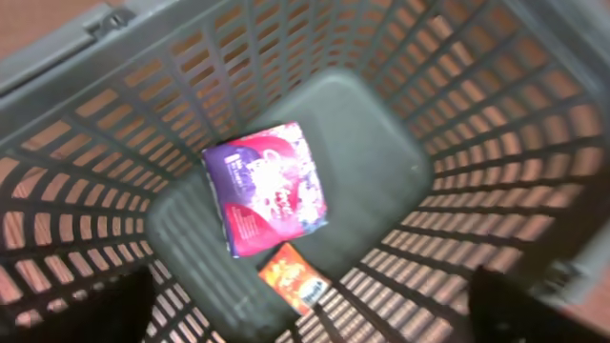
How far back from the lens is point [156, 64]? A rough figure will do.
~0.21 meters
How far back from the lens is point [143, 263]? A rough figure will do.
~0.33 meters
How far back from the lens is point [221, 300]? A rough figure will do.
~0.38 meters
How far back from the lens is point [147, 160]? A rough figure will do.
~0.31 meters
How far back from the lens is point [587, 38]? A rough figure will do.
~0.22 meters
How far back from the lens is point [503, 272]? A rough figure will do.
~0.21 meters
